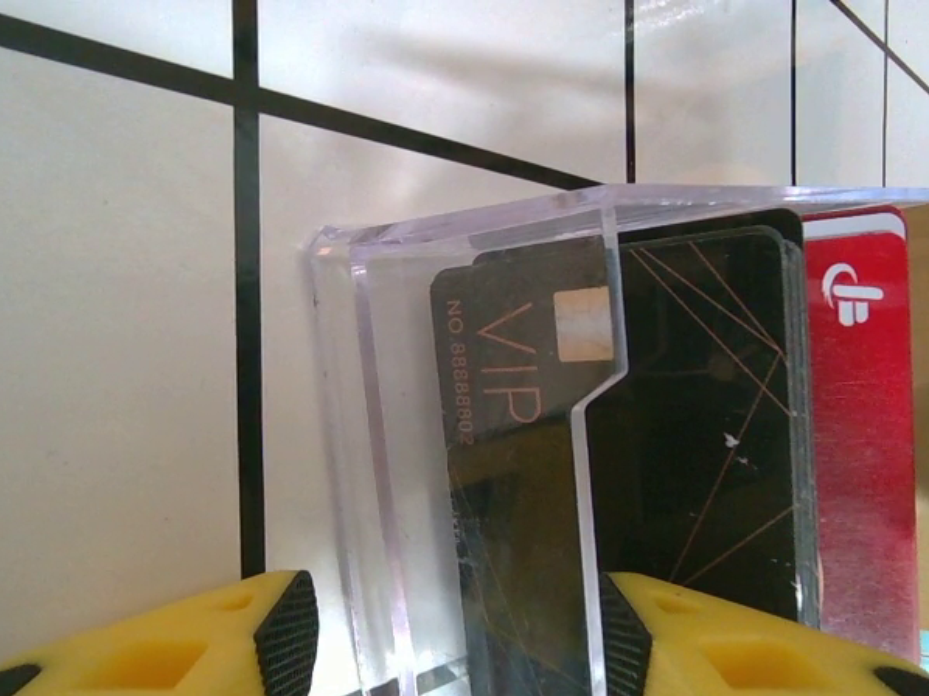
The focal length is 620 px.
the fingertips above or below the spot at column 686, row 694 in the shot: Above
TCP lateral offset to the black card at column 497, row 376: 0.7 cm right
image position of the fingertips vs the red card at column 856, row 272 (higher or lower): Lower
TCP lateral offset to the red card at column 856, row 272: 6.5 cm right
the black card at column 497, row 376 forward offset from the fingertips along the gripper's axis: 1.8 cm
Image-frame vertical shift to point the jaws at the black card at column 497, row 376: Up
